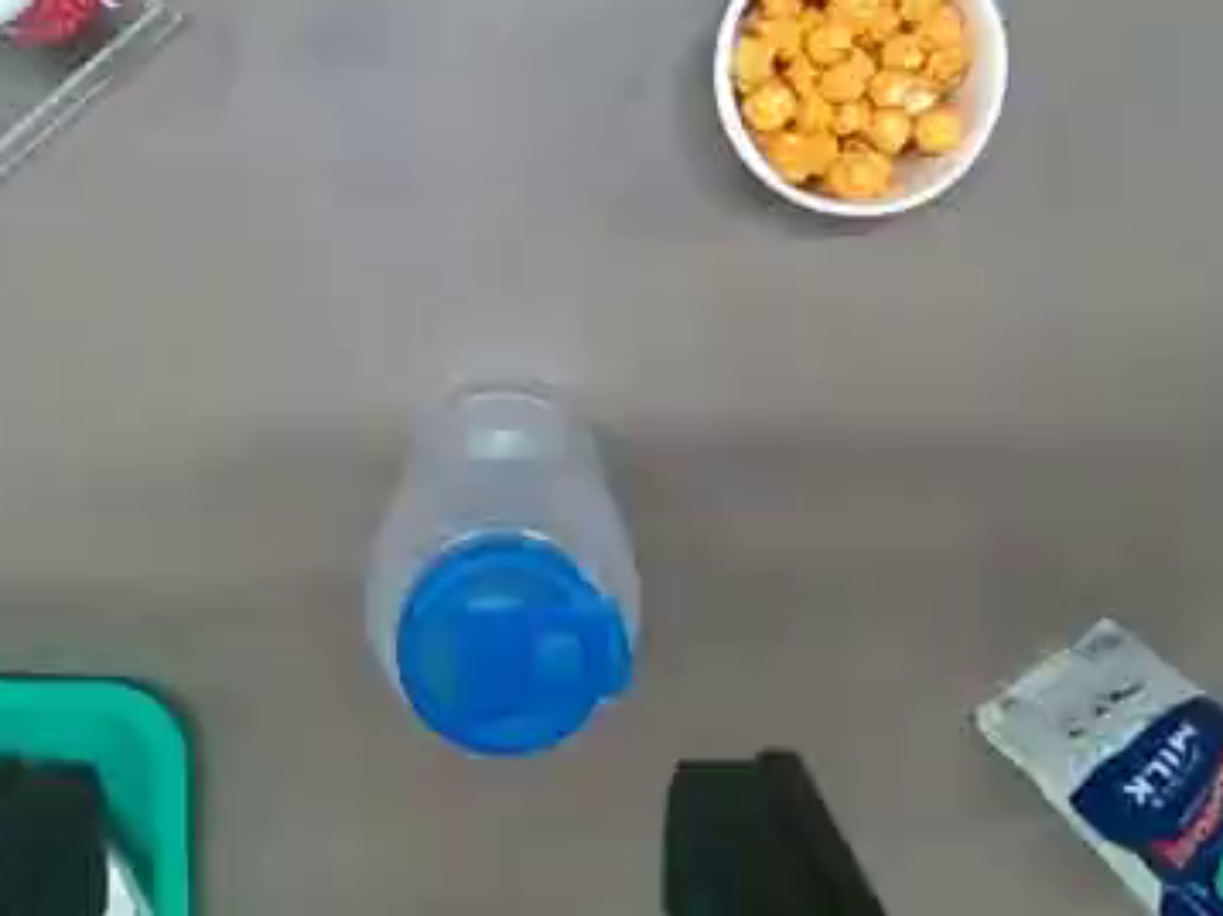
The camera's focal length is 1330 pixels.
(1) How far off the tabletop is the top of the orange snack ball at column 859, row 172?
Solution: 54 mm
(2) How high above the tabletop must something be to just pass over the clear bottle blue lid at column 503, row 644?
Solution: 248 mm
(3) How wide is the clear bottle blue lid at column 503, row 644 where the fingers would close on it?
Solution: 63 mm
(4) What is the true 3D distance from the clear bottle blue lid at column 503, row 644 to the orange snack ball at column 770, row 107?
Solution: 265 mm
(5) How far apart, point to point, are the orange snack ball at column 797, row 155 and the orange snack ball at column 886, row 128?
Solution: 38 mm
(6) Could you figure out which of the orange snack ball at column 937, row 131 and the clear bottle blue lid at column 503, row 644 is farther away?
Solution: the orange snack ball
